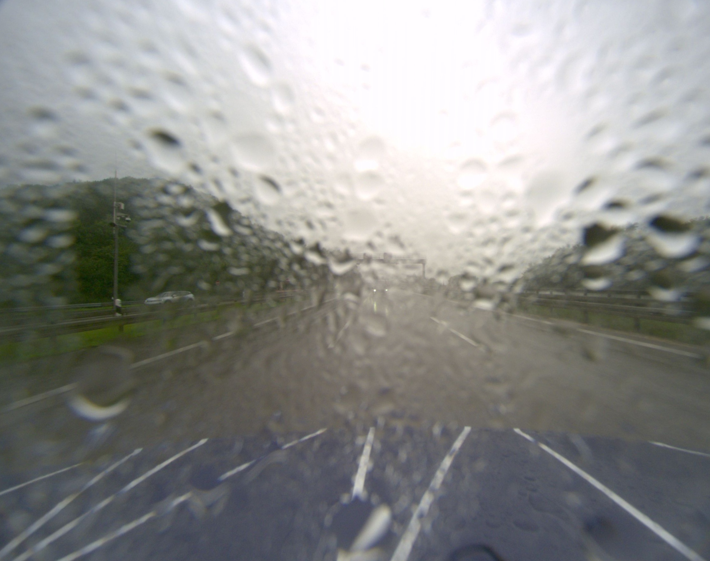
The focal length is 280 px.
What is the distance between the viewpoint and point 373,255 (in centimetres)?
5244

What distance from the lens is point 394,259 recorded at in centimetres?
5161

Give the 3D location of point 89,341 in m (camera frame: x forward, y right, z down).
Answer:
(10.61, -9.34, 2.18)

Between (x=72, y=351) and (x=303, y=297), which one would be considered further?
(x=303, y=297)

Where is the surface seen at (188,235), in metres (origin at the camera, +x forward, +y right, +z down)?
(78.55, -43.99, -11.99)

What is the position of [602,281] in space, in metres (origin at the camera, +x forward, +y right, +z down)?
(48.52, 45.73, 0.23)

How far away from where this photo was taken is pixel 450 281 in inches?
1280

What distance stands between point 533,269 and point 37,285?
98.2m

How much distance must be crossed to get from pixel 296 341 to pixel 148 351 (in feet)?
13.1

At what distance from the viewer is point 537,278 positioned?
62.8 metres

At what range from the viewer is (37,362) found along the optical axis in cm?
713

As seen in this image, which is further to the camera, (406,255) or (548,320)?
(406,255)

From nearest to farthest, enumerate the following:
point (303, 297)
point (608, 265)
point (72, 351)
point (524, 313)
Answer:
1. point (72, 351)
2. point (524, 313)
3. point (303, 297)
4. point (608, 265)

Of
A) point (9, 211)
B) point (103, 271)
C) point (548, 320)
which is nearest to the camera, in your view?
point (548, 320)

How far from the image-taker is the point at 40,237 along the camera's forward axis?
6734 centimetres

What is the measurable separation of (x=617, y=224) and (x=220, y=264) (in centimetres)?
8063

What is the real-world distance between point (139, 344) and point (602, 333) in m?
14.7

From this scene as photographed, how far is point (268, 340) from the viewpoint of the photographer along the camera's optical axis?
29.9 ft

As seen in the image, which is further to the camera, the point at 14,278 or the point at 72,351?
the point at 14,278

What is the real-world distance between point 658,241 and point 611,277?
8.69 metres

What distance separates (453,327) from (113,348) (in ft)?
35.4

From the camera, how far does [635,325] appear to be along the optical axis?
758 centimetres

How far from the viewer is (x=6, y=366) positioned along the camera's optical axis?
6.70 metres
